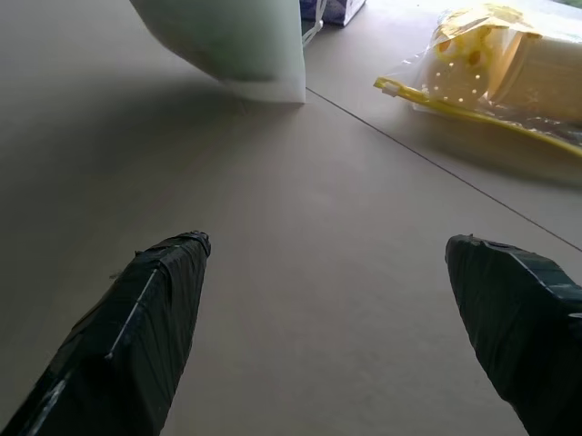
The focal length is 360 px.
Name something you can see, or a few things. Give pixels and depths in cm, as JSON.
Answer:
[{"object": "towel", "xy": [251, 40], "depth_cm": 24.6}]

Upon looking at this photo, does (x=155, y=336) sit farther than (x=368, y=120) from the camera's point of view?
No

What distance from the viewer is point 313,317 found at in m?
0.175

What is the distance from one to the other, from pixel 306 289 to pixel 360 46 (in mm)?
288

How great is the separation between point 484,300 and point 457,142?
0.709 ft

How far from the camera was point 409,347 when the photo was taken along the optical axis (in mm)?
163

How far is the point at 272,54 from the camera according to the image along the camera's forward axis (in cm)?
26.4

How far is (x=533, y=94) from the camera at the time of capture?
25.4 cm

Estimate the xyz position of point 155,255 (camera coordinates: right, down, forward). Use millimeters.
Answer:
(-28, 8, 76)

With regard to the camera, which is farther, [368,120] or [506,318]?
[368,120]

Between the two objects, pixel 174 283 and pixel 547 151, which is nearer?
pixel 174 283

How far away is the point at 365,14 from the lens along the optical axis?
419 mm

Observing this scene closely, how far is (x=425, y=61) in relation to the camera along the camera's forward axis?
0.274 metres

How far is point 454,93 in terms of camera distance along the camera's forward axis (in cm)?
26.9

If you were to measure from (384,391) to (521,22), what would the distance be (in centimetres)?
27.5

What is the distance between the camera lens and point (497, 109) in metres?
0.263

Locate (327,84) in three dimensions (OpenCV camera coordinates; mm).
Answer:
(35, -120, 320)

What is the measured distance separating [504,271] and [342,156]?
191 millimetres
